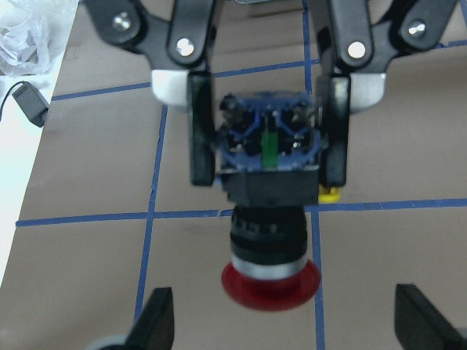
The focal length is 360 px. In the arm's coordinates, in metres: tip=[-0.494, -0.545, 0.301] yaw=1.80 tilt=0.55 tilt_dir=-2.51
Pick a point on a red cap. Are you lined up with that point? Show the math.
Red cap: pixel (287, 293)
Going straight down, the gripper lands at: (302, 300)
Gap right in the image ≈ -0.008 m
Gap up in the image ≈ 0.004 m
Image right, in the arm's axes = (cos(yaw), sin(yaw)) = (cos(1.80), sin(1.80)) = (-0.227, 0.974)
Image up, in the arm's axes = (-sin(yaw), cos(yaw)) = (-0.974, -0.227)
Move = gap right * image right + gap up * image up = -0.008 * (-0.227, 0.974) + 0.004 * (-0.974, -0.227) = (-0.002, -0.009) m
Goal = tip + move = (-0.494, -0.545) + (-0.002, -0.009) = (-0.496, -0.554) m
Length of the move = sqrt((-0.002)^2 + (-0.009)^2) = 0.009 m
Lined up (within 0.02 m)? 0.009 < 0.02, so yes
